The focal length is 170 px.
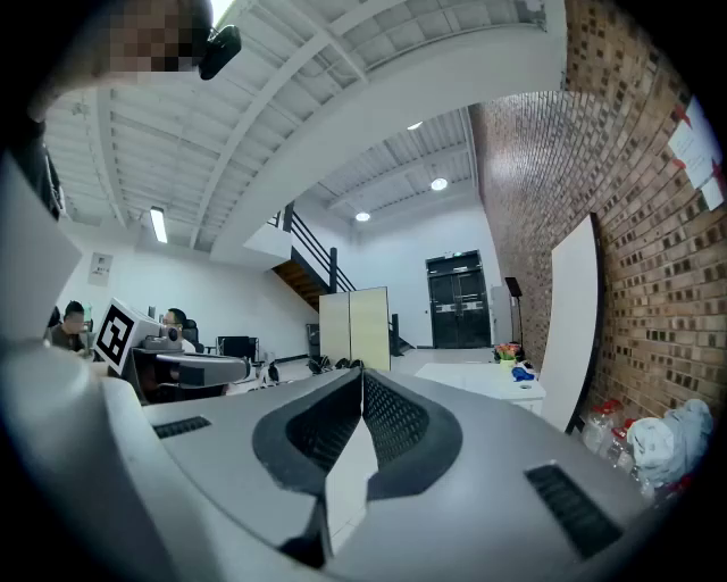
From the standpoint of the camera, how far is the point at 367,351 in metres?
3.32

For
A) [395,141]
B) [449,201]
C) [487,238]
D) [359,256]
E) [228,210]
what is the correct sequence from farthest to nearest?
[359,256] > [449,201] > [487,238] > [395,141] > [228,210]

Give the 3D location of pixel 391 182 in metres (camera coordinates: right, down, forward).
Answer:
(0.994, -3.850, 5.725)

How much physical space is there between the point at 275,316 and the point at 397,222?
5846 mm

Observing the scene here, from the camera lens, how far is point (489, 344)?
15.223ft

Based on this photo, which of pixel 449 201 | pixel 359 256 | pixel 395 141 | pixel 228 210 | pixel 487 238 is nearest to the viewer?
pixel 228 210

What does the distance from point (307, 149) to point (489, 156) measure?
3.81 metres

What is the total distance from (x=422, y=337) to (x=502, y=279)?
10.920ft

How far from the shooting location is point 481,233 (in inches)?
202.01

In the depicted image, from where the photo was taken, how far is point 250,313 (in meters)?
3.83

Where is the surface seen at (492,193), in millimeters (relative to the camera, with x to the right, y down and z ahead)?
(3251, -2354, 3431)

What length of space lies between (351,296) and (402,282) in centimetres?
334.1

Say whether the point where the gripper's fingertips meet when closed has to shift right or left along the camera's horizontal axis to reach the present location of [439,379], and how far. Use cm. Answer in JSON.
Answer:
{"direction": "right", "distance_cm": 50.9}

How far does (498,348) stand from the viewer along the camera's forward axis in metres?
1.02

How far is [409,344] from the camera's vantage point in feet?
19.74

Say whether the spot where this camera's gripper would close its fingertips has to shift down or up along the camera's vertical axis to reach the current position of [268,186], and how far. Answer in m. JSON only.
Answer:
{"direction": "up", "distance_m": 1.115}

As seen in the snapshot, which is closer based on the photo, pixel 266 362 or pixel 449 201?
pixel 266 362

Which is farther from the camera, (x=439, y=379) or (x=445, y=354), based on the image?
(x=445, y=354)

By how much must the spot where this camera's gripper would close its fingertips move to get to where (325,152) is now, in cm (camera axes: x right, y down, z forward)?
(-32.1, -117.5, 109.8)

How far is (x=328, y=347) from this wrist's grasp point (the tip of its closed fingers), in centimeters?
405.4

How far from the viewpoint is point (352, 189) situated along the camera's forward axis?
596.4 cm

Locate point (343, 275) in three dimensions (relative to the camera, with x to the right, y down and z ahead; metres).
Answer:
(-0.637, -0.328, 5.173)

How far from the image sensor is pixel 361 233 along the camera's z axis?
25.837ft

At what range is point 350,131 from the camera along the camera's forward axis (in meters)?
1.01

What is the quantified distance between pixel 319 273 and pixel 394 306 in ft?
10.18

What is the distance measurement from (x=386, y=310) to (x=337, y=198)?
526.2 centimetres

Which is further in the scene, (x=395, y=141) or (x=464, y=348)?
(x=464, y=348)
